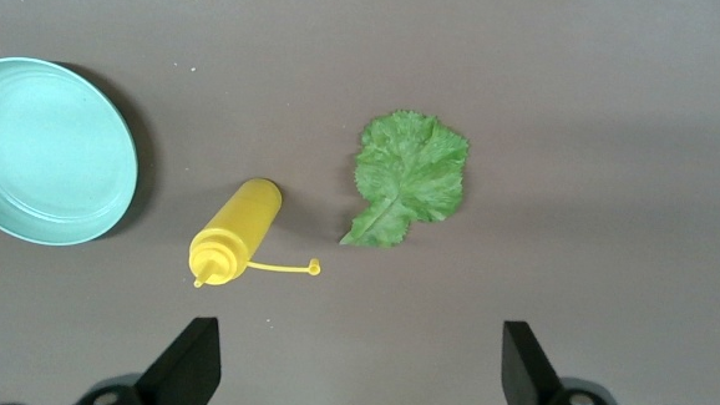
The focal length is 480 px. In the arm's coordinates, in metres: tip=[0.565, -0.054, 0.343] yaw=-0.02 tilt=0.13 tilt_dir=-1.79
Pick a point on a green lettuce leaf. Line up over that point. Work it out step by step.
Green lettuce leaf: pixel (410, 160)
Where the gripper would land: (392, 133)
Offset right in the image ≈ 0.018 m
Offset up in the image ≈ -0.028 m
Image right, in the arm's axes = (cos(yaw), sin(yaw)) = (cos(-0.02), sin(-0.02)) = (1.000, -0.020)
Image up, in the arm's axes = (-sin(yaw), cos(yaw)) = (0.020, 1.000)
Move = offset right × image right + offset up × image up = 0.018 × (1.000, -0.020) + (-0.028) × (0.020, 1.000) = (0.017, -0.028) m
Target = tip + move = (0.565, -0.054) + (0.017, -0.028) = (0.582, -0.082) m
Distance to move = √(0.017² + (-0.028)²) = 0.033 m
Lined up already (within 0.02 m)? 0.033 ≥ 0.02, so no
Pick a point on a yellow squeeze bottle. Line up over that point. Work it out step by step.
Yellow squeeze bottle: pixel (224, 247)
Where the gripper would land: (392, 133)
Offset right in the image ≈ -0.129 m
Offset up in the image ≈ -0.063 m
Image right, in the arm's axes = (cos(yaw), sin(yaw)) = (cos(-0.02), sin(-0.02)) = (1.000, -0.020)
Image up, in the arm's axes = (-sin(yaw), cos(yaw)) = (0.020, 1.000)
Move = offset right × image right + offset up × image up = -0.129 × (1.000, -0.020) + (-0.063) × (0.020, 1.000) = (-0.130, -0.060) m
Target = tip + move = (0.565, -0.054) + (-0.130, -0.060) = (0.435, -0.114) m
Distance to move = √((-0.130)² + (-0.060)²) = 0.143 m
Lined up already (within 0.02 m)? 0.143 ≥ 0.02, so no
